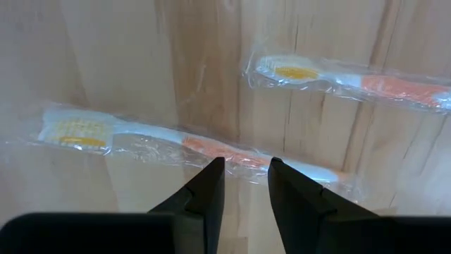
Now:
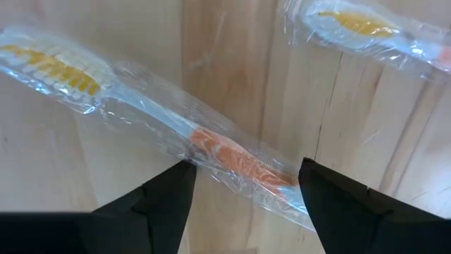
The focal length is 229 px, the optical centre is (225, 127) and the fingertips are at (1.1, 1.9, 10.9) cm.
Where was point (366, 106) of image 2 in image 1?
[318, 119]
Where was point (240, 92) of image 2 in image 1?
[220, 115]
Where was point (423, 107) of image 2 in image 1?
[363, 117]
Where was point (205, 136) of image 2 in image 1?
[195, 143]
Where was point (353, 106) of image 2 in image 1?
[306, 121]
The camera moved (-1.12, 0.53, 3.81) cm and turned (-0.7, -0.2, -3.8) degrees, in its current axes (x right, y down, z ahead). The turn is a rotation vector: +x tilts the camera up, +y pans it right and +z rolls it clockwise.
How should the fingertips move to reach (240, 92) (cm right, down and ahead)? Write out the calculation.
In image 1: (220, 115)
Lens distortion: small
Corrected for the turn = (220, 115) rotated by (0.7, 0.2, 3.8) degrees = (222, 112)
Parallax in y = 112 − 92 = 20 px
Pixels from centre = 112 − 127 = -15 px
Depth = (focal length × move down − pixels from centre × move ahead) ÷ parallax = (229 × 0.53 − (-15) × 3.81) ÷ 20 = (121.37 − (-57.15)) ÷ 20 = 178.52 ÷ 20 = 8.9 cm
Right of the camera = (x − centre x) × depth ÷ focal length = (240 − 225) × 8.9 ÷ 229 = 0.6 cm
Down from the camera = (y − centre y) × depth ÷ focal length = (92 − 127) × 8.9 ÷ 229 = -1.4 cm
From the fingertips = (right, down, depth) − fingertips = (0.6, -1.4, 8.9) − (1.1, 1.9, 10.9) = (-0.5, -3.3, -2.0) cm
Would closing now pinch that exact spot? no
